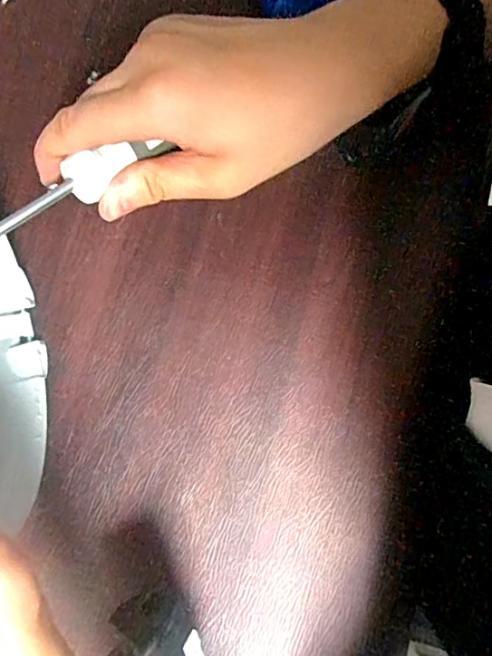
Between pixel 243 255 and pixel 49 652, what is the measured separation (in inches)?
9.40

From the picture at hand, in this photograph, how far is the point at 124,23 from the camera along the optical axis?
398mm

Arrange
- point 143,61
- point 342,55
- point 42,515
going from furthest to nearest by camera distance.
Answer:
1. point 42,515
2. point 342,55
3. point 143,61

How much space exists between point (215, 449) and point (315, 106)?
21.8 cm

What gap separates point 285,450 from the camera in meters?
0.34

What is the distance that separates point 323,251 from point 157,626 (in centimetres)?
25.1

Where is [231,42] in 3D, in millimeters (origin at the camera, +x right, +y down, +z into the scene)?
(-6, -111, 199)

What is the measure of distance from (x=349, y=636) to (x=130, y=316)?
0.769 ft

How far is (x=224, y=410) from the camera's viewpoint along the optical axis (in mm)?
348

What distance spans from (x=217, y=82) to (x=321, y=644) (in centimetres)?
31.1

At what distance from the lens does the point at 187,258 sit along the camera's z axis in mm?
360

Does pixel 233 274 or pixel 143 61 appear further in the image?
pixel 233 274

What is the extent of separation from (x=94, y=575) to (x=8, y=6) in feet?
1.37

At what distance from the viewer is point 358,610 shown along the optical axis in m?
0.33

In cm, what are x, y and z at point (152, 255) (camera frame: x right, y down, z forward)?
(-6.4, -5.0, 36.1)

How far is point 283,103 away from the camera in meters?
0.21

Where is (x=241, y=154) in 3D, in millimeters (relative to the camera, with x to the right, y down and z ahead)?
(-2, -69, 207)

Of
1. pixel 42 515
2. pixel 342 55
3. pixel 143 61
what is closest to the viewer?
pixel 143 61

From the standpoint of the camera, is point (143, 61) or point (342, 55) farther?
point (342, 55)

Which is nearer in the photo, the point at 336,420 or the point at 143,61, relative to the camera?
the point at 143,61

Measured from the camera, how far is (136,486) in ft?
1.12

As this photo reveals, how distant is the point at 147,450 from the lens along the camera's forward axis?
13.59 inches

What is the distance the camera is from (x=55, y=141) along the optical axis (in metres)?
0.21
